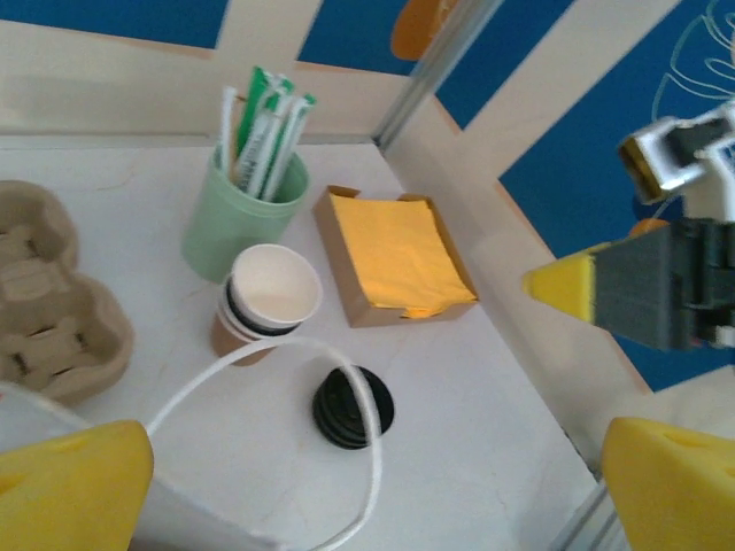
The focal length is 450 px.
Point (103,220) appears at a camera distance of 518 mm.
Measured in 3D, the distance from point (103,220) to point (315,43) is 385 mm.
Point (565,435) has a depth from the camera of 706 mm.
Looking through the camera, point (603,179) is about 665 mm away.
Point (346,308) is at a depth of 619 mm.
Looking through the camera, point (315,43) is about 658 mm away.
The camera's distance to point (644,31) comes out to 596 mm.
